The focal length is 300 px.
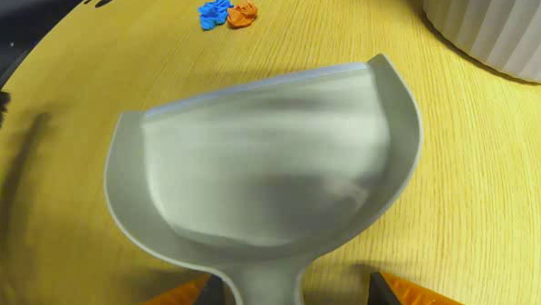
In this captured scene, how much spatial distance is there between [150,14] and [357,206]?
368mm

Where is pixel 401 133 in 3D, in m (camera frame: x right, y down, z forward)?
(0.080, -0.013, 0.164)

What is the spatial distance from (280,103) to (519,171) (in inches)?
7.30

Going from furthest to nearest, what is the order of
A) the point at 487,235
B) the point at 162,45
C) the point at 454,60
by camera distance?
1. the point at 162,45
2. the point at 454,60
3. the point at 487,235

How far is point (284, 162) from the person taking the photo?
7.16 inches

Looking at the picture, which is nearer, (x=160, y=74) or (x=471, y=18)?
(x=471, y=18)

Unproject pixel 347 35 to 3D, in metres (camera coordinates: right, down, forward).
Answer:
(0.068, -0.121, 0.237)

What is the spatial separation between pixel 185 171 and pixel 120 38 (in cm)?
25.7

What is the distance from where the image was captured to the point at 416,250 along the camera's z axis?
0.143m

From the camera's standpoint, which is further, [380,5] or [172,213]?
[380,5]

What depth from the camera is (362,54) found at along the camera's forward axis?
0.731 feet

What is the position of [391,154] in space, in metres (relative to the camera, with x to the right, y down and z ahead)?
(0.074, 0.001, 0.168)

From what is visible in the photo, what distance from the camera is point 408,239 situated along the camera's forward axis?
0.147 metres

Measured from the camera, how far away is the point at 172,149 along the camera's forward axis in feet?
0.667

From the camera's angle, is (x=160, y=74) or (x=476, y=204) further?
(x=160, y=74)

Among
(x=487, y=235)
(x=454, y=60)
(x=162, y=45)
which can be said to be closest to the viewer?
(x=487, y=235)

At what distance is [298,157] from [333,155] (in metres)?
0.022

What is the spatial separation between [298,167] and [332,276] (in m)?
0.077

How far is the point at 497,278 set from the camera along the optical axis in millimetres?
120

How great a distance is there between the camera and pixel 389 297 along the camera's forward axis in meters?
0.106

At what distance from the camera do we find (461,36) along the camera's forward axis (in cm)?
19.0

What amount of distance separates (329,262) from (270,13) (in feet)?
0.886

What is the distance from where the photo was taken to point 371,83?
0.640 feet
